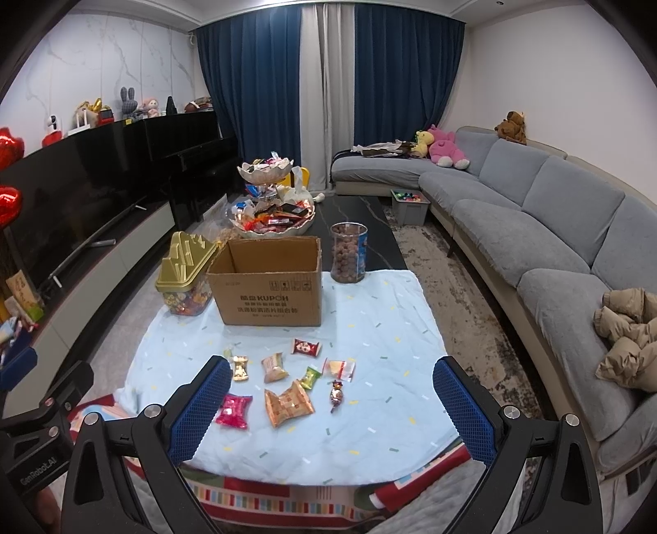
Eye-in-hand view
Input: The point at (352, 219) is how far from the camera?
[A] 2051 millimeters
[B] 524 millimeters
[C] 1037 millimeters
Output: C
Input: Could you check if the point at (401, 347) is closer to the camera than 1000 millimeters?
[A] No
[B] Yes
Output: B
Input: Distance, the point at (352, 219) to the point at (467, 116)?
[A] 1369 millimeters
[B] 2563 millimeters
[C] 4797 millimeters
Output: B
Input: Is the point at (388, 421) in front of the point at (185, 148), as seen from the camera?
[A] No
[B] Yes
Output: B
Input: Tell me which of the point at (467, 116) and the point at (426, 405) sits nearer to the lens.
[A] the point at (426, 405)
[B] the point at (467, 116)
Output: A
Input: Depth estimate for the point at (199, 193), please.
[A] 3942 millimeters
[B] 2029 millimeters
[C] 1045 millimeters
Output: B
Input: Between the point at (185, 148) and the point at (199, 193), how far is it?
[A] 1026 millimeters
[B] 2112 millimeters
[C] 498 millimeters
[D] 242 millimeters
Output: C
